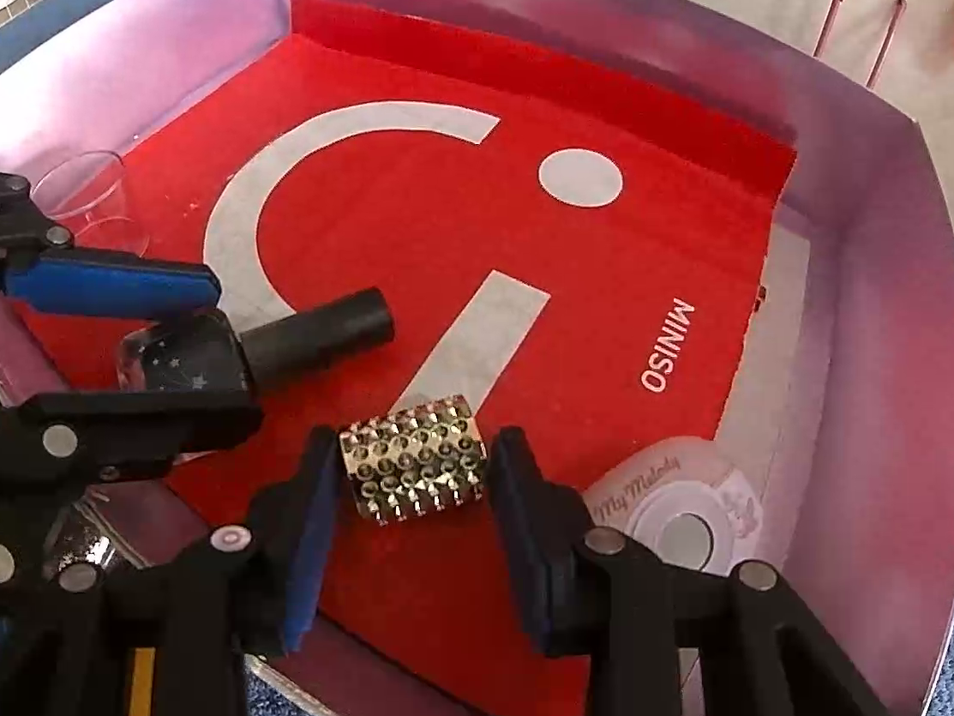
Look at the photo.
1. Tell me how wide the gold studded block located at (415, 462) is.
2.9 cm
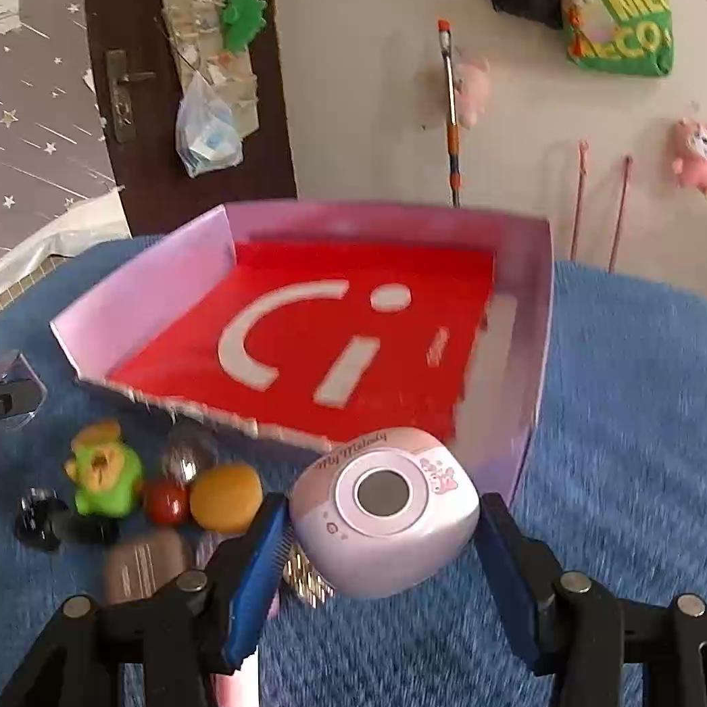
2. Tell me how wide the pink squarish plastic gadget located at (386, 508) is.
4.7 cm
